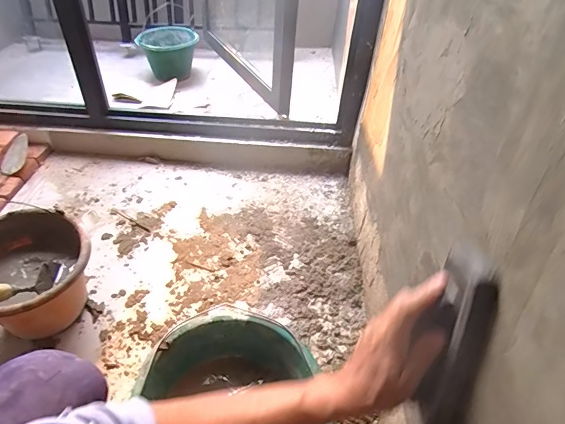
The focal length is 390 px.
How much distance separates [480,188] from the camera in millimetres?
393

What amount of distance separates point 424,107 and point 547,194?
0.309m

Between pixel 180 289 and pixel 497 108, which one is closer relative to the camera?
pixel 497 108

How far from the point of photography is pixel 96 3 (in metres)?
2.208

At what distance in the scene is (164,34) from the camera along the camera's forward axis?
5.783ft

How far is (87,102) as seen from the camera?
44.18 inches

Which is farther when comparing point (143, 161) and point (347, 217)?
point (143, 161)

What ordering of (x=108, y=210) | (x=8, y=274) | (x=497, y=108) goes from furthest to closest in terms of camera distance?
(x=108, y=210)
(x=8, y=274)
(x=497, y=108)

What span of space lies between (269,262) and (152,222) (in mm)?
328

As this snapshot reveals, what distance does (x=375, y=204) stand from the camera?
81.8cm

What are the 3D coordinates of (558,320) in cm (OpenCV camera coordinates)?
(18.1, 7.2, 27.3)

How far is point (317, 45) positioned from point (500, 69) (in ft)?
6.317

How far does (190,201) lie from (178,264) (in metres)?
0.221

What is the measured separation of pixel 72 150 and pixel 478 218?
1135mm

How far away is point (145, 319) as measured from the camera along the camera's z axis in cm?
77.6

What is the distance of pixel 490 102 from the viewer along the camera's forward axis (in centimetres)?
38.5

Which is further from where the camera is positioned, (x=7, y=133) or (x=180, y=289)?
(x=7, y=133)

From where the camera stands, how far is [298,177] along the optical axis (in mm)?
1181

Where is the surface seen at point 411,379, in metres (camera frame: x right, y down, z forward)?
(0.125, 0.164, 0.391)

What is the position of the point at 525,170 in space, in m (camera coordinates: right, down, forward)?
(0.191, -0.033, 0.325)

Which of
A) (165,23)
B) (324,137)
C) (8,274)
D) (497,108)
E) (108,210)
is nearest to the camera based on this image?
(497,108)

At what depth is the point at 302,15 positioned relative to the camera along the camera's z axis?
204.4cm
